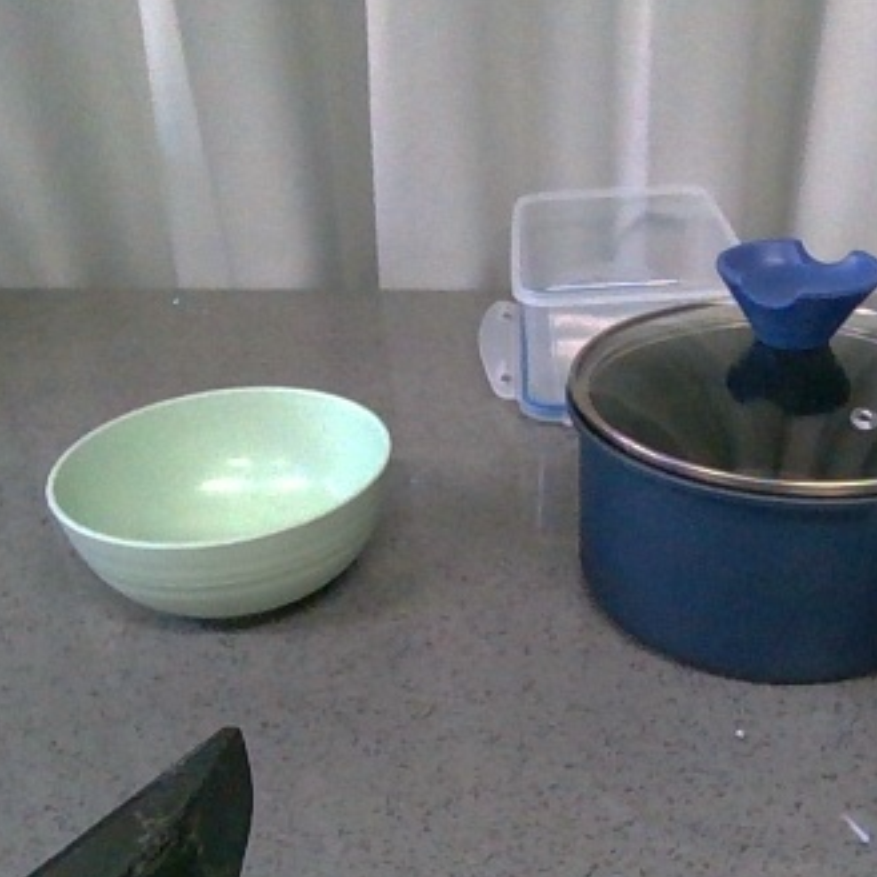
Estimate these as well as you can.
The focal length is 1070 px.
1. width of the green bowl at (217, 505), in mm? Use a full sentence.
The green bowl at (217, 505) has a width of 125 millimeters.
2. How far away does the green bowl at (217, 505) sit from the point where this was shot, in mm? Use a full sentence.
From where the picture was taken, the green bowl at (217, 505) is about 486 millimeters away.
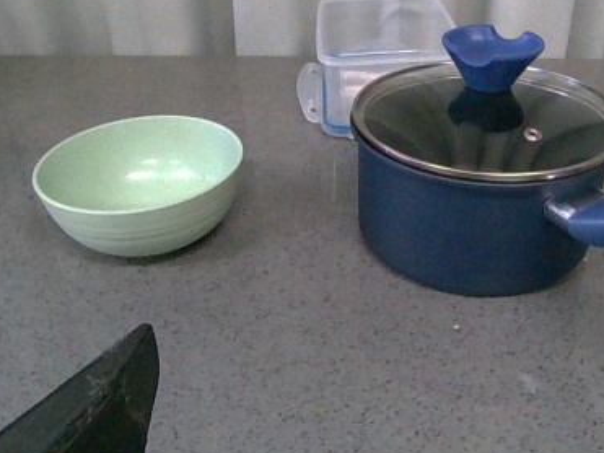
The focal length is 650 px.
3. How far away does the green bowl at (134, 188) sit from the point where this was shot, in mm? Use a full sentence.
From where the picture was taken, the green bowl at (134, 188) is about 485 millimeters away.
